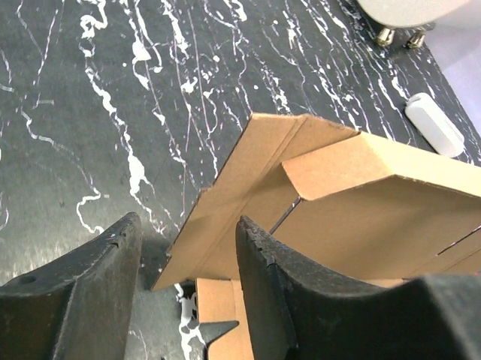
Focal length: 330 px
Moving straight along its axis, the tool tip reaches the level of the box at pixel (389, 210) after 1.5 in.
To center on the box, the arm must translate right.
